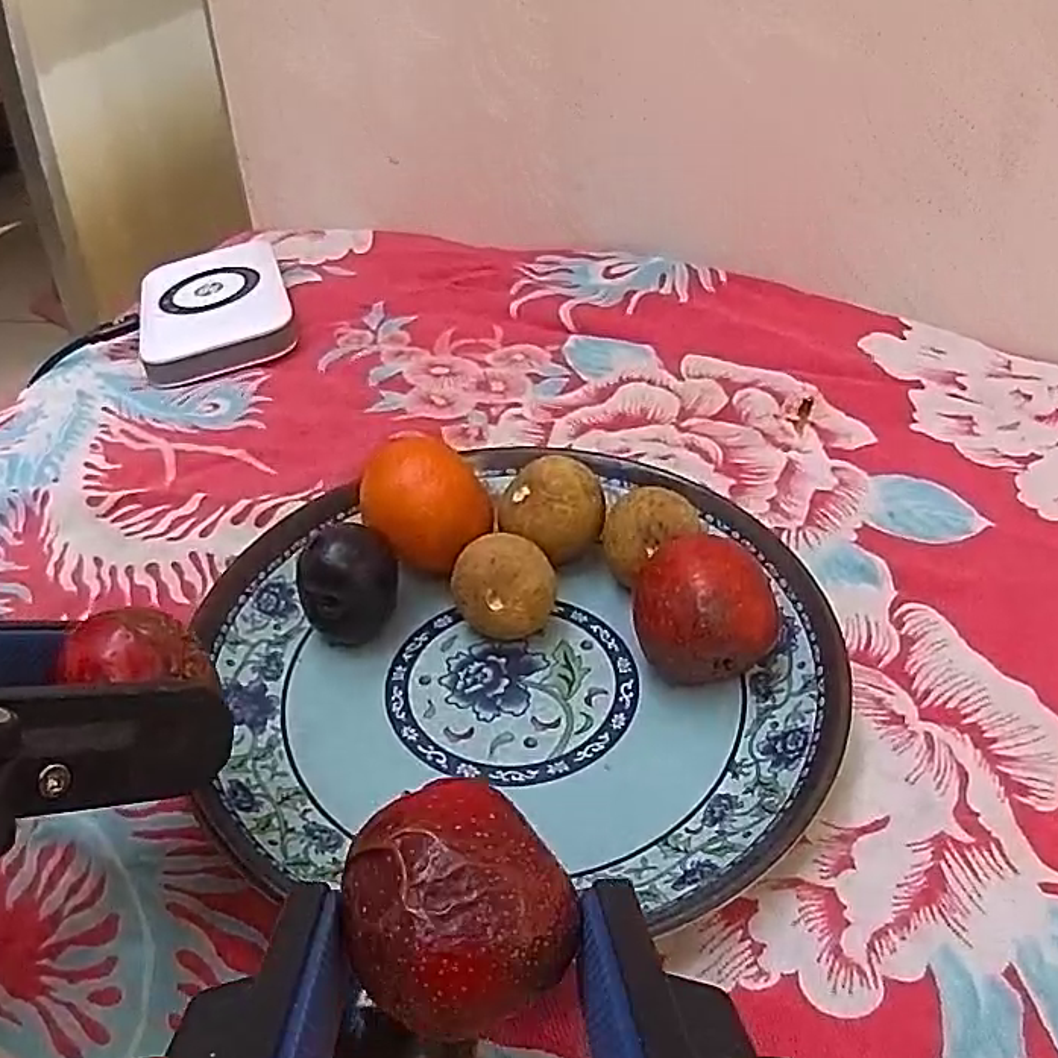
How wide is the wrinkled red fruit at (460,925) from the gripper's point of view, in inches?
Width-wise, the wrinkled red fruit at (460,925) comes in at 1.1 in.
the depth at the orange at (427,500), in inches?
Measured from the camera, the orange at (427,500) is 8.5 in away.
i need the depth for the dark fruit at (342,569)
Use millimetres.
The camera is separated from the dark fruit at (342,569) by 207 mm.
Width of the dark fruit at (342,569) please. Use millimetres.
For the dark fruit at (342,569), the width is 23 mm.
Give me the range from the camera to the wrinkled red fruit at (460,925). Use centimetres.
The estimated depth of the wrinkled red fruit at (460,925) from the camera is 10.4 cm.
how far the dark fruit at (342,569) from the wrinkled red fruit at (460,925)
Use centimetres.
Straight-line distance, the dark fruit at (342,569) to the wrinkled red fruit at (460,925): 11.9 cm.
